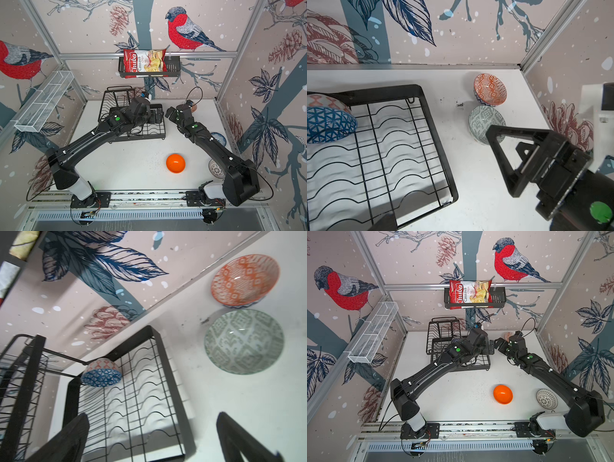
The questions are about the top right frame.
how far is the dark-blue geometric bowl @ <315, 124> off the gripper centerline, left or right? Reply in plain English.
Something like 27.4cm to the left.
